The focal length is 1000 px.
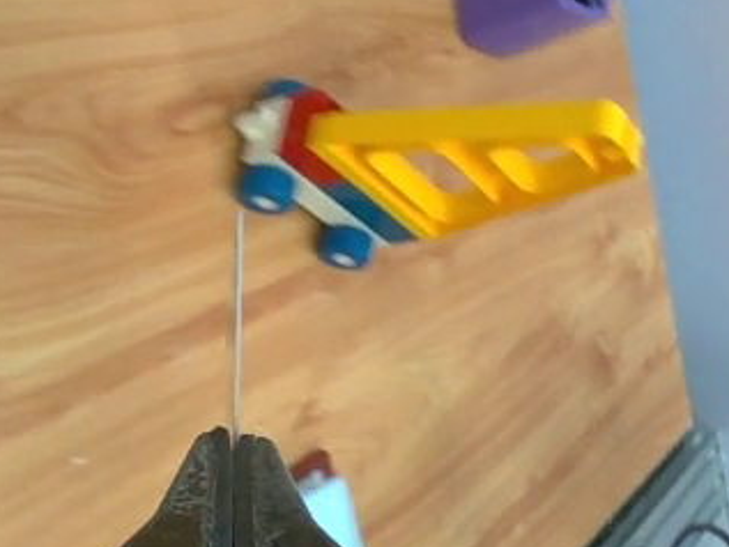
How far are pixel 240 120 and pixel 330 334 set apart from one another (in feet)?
0.41

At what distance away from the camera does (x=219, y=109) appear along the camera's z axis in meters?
0.47

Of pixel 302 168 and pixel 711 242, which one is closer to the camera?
pixel 302 168

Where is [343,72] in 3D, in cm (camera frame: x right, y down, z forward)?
(-1.3, -10.9, 55.1)

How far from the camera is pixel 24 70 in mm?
382

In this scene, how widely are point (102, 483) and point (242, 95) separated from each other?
0.20 meters

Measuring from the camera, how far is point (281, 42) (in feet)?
1.68

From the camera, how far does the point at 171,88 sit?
1.461ft

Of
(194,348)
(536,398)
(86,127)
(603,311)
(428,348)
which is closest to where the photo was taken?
(86,127)

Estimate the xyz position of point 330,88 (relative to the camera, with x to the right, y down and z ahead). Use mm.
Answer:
(-20, -99, 542)

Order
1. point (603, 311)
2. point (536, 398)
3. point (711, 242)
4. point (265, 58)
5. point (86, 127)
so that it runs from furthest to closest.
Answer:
point (711, 242)
point (603, 311)
point (536, 398)
point (265, 58)
point (86, 127)

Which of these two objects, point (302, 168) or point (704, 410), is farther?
point (704, 410)

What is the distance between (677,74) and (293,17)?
0.49 meters

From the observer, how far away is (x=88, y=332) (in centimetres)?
39.5

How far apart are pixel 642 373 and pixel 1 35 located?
626 millimetres

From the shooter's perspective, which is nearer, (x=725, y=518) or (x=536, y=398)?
(x=536, y=398)

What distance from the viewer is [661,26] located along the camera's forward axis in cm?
89.9

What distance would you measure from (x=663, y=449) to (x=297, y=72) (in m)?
0.52

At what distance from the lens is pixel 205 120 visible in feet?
1.51

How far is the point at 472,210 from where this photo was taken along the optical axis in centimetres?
48.1

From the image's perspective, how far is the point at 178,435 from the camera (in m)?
0.43

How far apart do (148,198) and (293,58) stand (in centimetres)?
13.1

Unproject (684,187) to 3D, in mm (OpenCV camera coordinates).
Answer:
(278, -75, 922)
